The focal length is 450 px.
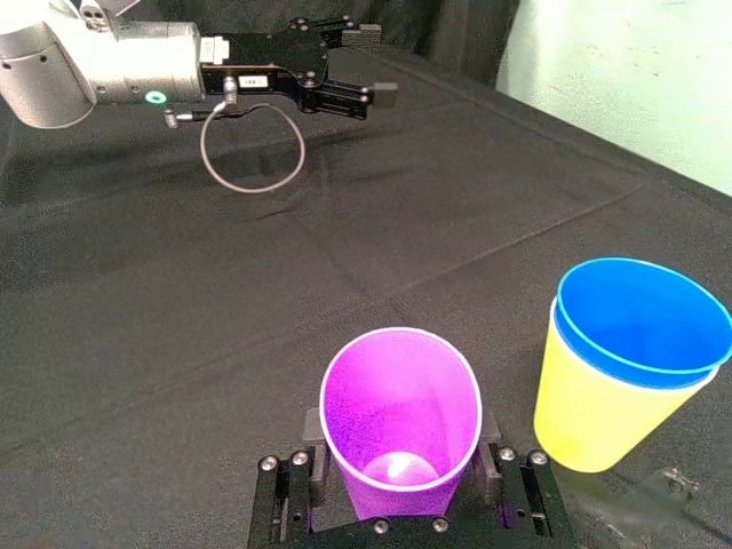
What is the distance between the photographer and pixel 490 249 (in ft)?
1.164

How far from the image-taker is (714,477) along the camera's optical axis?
8.55 inches

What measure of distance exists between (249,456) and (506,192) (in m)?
0.315

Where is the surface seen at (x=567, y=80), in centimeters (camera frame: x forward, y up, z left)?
(81.5, 36.7, -36.0)

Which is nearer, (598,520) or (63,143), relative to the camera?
(598,520)

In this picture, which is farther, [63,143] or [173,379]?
[63,143]

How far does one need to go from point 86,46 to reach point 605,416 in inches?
15.10

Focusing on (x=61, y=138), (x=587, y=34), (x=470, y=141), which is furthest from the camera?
(x=587, y=34)

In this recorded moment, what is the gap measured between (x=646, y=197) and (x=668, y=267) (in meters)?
0.099

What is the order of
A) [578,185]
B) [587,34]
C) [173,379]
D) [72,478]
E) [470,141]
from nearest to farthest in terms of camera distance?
[72,478], [173,379], [578,185], [470,141], [587,34]

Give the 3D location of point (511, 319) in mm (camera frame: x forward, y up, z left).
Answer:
(299, -25, -94)

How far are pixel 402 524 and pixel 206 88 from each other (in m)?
0.339

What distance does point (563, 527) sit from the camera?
0.132 metres

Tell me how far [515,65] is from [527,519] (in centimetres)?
96.4

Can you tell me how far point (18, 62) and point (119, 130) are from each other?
0.267 meters

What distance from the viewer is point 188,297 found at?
0.324 meters

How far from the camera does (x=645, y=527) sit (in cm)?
20.1

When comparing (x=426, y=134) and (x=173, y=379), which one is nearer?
(x=173, y=379)

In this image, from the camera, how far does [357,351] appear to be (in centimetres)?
17.4

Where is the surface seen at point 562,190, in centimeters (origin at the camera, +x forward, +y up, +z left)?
(41.7, 8.5, -17.8)

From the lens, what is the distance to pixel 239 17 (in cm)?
70.1

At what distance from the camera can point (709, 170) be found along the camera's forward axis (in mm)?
650

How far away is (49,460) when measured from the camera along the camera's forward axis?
0.234 m
